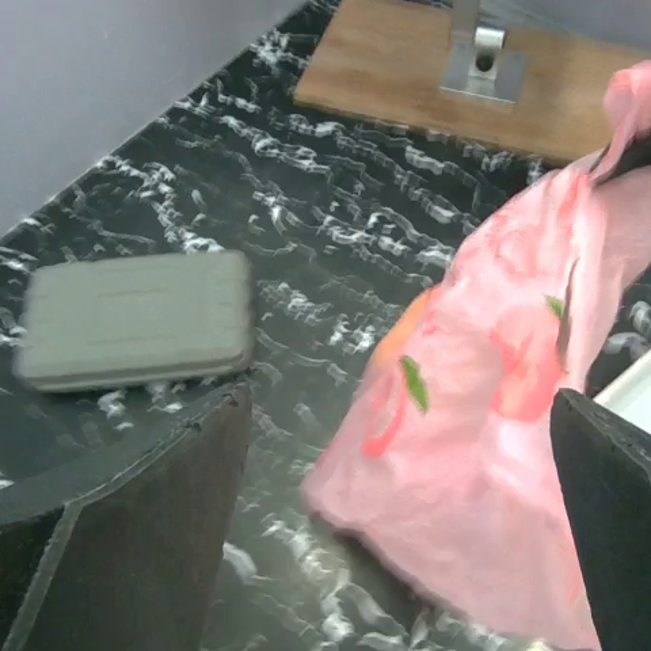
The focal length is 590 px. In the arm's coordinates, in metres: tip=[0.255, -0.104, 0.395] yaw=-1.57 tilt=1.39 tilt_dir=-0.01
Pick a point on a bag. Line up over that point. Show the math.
Bag: pixel (431, 480)
Spot straight below the gripper: (382, 577)
Error right in the picture ≈ 0.024 m
Error up in the picture ≈ 0.026 m
Picture right, in the arm's axes = (cos(yaw), sin(yaw)) = (cos(-1.57), sin(-1.57)) = (0.001, -1.000)
Picture up, in the arm's axes = (-sin(yaw), cos(yaw)) = (1.000, 0.001)
Move = error right × picture right + error up × picture up = 0.024 × (0.001, -1.000) + 0.026 × (1.000, 0.001) = (0.026, -0.024) m
New position = tip + move = (0.255, -0.104) + (0.026, -0.024) = (0.281, -0.128) m
Distance to move = √(0.026² + (-0.024)²) = 0.035 m
Lined up before moving (within 0.02 m)? 0.035 ≥ 0.02, so no
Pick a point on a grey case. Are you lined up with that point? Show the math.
Grey case: pixel (132, 319)
Spot straight below the gripper: (382, 577)
Error right in the picture ≈ -0.230 m
Error up in the picture ≈ 0.207 m
Picture right, in the arm's axes = (cos(yaw), sin(yaw)) = (cos(-1.57), sin(-1.57)) = (0.001, -1.000)
Picture up, in the arm's axes = (-sin(yaw), cos(yaw)) = (1.000, 0.001)
Move = error right × picture right + error up × picture up = -0.230 × (0.001, -1.000) + 0.207 × (1.000, 0.001) = (0.207, 0.230) m
New position = tip + move = (0.255, -0.104) + (0.207, 0.230) = (0.462, 0.126) m
Distance to move = √(0.207² + 0.230²) = 0.309 m
Lined up (within 0.02 m)? 0.309 ≥ 0.02, so no
